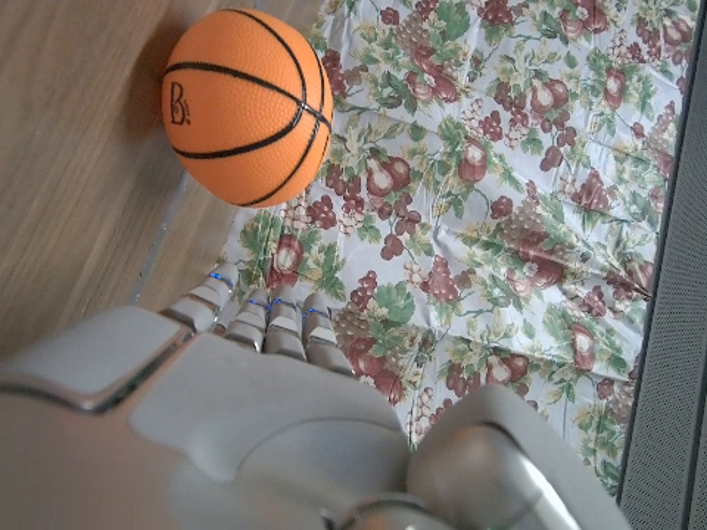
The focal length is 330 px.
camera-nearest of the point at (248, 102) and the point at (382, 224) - The point at (248, 102).
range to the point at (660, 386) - 1136 mm.
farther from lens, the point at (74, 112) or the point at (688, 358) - The point at (688, 358).
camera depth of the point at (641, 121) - 763 mm.
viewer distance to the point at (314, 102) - 197 mm.
